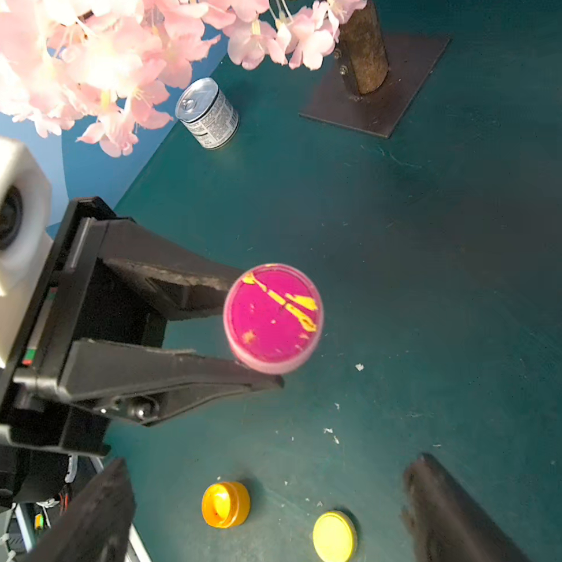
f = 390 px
To face the lid at (x=274, y=317) head-on, the hand should translate 0.3 cm to the right and 1.4 cm up.
Projected onto the approach axis, the distance from the fingertips to the lid at (x=274, y=317) comes to 4.8 cm.
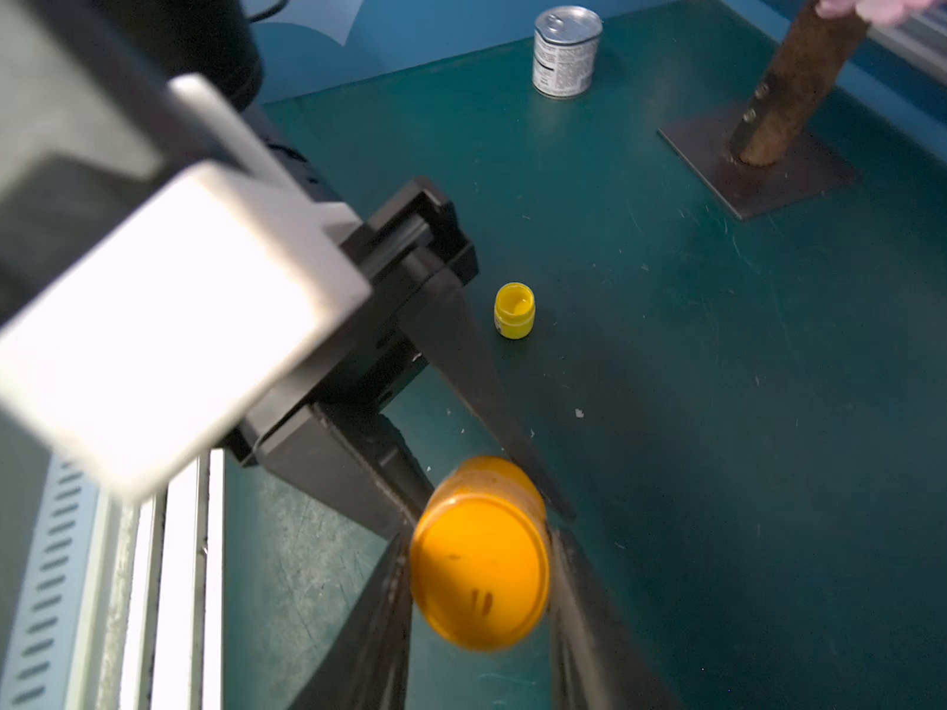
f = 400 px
To face the orange lid at (x=483, y=557) head-on, the hand should translate 0.2 cm to the right and 1.0 cm up.
Projected onto the approach axis, the distance from the fingertips to the small yellow jar at (x=514, y=310) comes to 23.1 cm.
